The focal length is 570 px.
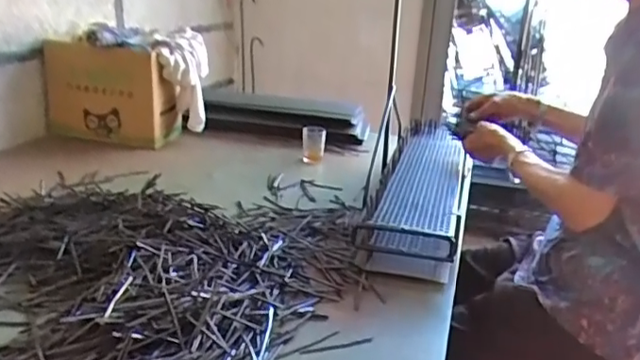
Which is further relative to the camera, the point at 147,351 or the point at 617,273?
the point at 617,273

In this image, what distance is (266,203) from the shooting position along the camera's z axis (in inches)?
44.59

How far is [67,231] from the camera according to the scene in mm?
891

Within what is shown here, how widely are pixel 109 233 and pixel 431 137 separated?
0.780 m

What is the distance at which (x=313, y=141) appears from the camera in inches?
55.31

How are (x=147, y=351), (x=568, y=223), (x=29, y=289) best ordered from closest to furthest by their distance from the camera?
(x=147, y=351) < (x=29, y=289) < (x=568, y=223)

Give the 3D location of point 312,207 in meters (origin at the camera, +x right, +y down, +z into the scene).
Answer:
(-0.014, 0.055, 1.110)

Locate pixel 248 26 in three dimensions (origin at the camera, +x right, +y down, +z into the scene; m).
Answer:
(-0.279, -0.601, 2.223)

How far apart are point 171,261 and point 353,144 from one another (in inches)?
32.54

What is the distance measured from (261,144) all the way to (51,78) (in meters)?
0.565

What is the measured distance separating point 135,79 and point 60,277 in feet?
2.346

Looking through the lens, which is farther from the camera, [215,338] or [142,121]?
[142,121]

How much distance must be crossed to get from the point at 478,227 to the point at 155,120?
1.576 metres

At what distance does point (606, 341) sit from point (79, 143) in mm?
1295

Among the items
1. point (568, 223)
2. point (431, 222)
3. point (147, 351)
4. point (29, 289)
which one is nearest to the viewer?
point (147, 351)

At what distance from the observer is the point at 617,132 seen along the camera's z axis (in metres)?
0.723

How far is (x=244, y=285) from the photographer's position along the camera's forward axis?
0.775 meters

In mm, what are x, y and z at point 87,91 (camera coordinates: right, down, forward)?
(-595, -226, 1450)

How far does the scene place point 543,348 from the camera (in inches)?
33.49

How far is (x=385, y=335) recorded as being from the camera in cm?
72.9

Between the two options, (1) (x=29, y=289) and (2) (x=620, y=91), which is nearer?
(2) (x=620, y=91)

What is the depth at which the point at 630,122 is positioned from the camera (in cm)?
70.8

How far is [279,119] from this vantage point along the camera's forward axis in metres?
1.572
